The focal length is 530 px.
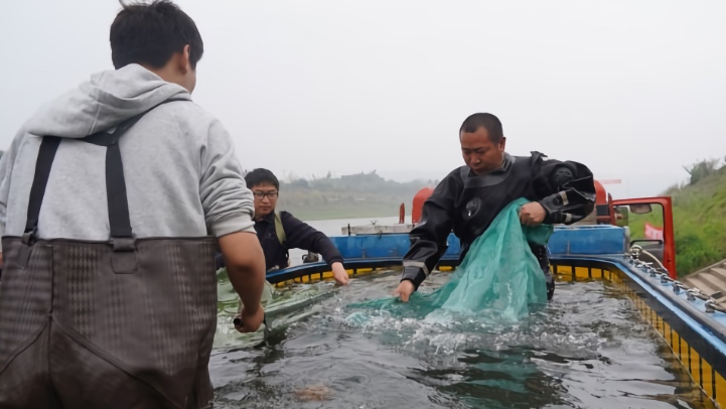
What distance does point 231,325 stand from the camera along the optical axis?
3450mm

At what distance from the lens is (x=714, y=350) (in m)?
2.11

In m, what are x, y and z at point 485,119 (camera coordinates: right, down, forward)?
(0.91, -0.62, 3.87)

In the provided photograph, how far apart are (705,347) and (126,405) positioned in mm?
2268

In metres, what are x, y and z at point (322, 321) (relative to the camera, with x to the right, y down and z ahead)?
(-0.28, 0.83, 3.74)

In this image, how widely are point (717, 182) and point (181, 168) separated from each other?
3826 cm

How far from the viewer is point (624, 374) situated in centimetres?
244

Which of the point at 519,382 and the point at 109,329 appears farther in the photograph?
the point at 519,382

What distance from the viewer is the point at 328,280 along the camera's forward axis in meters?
6.11

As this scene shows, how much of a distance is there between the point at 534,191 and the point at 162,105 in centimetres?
313

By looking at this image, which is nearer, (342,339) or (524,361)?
(524,361)

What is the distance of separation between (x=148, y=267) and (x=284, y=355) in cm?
163

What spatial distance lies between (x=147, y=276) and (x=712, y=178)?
4056cm

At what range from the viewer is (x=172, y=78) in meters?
1.90

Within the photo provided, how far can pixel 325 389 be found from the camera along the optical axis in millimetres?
2275

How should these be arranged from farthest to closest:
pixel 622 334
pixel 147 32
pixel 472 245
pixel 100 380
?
pixel 472 245 > pixel 622 334 > pixel 147 32 > pixel 100 380

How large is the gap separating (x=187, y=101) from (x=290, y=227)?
3333 millimetres

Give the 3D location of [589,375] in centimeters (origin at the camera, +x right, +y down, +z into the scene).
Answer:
(106, 80, 242)

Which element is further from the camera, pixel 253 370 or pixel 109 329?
pixel 253 370

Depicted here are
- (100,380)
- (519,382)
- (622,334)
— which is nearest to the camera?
(100,380)

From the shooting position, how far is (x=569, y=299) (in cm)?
424

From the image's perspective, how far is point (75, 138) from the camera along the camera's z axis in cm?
165

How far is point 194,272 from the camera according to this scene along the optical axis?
63.6 inches
